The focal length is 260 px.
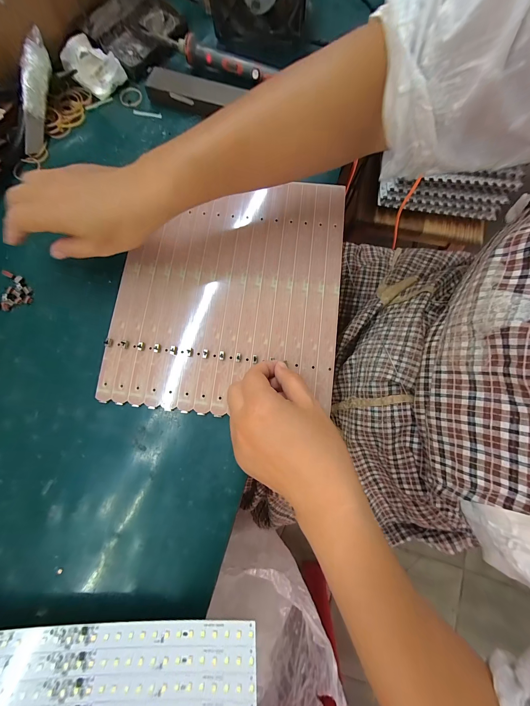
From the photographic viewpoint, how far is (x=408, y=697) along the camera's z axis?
0.161m

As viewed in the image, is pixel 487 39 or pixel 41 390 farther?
pixel 41 390

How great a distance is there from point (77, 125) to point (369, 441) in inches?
21.76

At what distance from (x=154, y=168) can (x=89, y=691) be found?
1.403 ft

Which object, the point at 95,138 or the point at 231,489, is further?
the point at 95,138

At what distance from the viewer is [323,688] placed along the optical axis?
1.153 ft

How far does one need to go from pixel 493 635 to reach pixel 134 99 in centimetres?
154.9

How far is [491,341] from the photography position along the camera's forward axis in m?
0.169

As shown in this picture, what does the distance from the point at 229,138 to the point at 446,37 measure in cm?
14.9

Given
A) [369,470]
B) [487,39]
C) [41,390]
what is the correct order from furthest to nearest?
1. [369,470]
2. [41,390]
3. [487,39]

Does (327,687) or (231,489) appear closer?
(231,489)

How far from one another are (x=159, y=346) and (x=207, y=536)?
18.9 cm

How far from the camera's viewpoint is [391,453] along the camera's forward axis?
276 mm

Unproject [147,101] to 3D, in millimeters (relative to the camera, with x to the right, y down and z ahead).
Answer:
(-161, -345, 352)

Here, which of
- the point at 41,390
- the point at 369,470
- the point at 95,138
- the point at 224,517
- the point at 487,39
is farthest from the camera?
the point at 95,138

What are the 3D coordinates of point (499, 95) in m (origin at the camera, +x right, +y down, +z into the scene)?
(0.150, -0.165, 0.165)

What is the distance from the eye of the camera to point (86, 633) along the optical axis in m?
0.215

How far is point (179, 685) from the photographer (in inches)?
8.16

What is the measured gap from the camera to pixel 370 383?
28.6 cm

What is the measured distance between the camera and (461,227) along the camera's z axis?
543 mm

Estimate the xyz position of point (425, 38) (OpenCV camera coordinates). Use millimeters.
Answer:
(104, -204, 167)

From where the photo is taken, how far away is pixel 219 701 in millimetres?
204

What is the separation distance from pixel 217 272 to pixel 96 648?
35.5cm
